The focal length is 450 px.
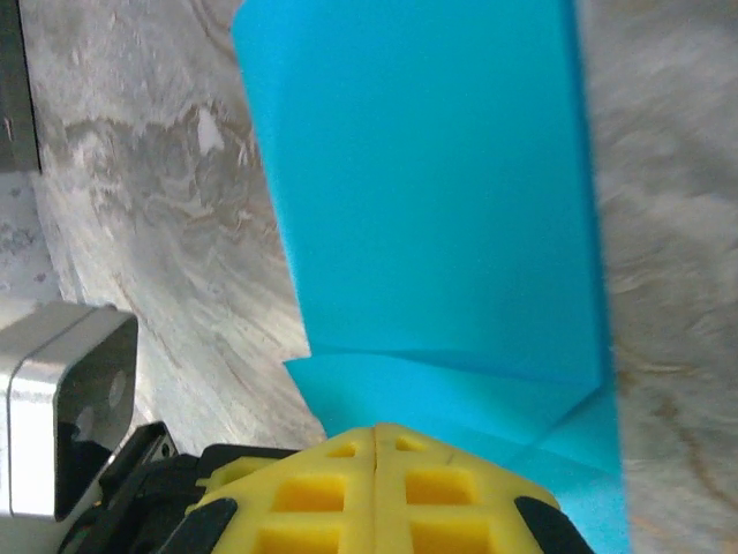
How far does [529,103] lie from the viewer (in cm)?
8.3

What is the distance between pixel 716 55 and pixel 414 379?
0.09 m

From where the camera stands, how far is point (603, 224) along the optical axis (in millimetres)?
79

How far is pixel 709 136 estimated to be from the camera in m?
0.07

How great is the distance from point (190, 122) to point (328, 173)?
0.09 metres

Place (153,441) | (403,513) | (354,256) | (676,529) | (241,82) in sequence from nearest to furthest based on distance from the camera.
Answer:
(403,513)
(676,529)
(354,256)
(241,82)
(153,441)

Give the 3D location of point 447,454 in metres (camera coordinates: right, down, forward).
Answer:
(0.013, 0.030, 0.077)

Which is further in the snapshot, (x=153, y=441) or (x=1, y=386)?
(x=153, y=441)

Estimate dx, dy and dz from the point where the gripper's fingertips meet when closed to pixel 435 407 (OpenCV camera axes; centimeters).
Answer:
(1.6, 0.0, 2.8)

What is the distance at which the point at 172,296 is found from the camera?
10.19 inches

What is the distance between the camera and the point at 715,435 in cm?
7.4

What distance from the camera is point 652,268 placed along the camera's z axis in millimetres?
75

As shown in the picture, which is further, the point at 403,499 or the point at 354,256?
the point at 354,256

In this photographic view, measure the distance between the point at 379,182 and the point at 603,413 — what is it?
0.07 metres

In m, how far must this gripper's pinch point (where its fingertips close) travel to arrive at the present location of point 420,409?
0.04

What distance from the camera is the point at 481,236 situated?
0.10 metres

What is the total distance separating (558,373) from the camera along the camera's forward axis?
0.09m

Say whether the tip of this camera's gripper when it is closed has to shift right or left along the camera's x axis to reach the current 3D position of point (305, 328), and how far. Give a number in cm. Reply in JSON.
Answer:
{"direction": "left", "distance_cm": 2.4}

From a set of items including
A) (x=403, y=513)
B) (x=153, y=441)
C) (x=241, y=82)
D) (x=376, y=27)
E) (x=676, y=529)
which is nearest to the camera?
(x=403, y=513)

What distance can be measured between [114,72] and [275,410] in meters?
0.20

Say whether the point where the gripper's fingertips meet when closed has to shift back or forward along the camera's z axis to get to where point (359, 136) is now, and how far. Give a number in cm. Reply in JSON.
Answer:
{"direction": "forward", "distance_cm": 2.4}

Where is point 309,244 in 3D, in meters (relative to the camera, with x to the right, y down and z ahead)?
(-0.020, -0.011, 0.146)

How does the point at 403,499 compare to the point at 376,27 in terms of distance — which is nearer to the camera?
the point at 403,499

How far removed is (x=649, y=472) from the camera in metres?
0.08

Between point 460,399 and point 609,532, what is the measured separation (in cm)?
4.1

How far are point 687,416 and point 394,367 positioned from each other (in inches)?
2.80

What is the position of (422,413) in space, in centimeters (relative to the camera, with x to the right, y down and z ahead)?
(1.5, 3.8, 12.6)
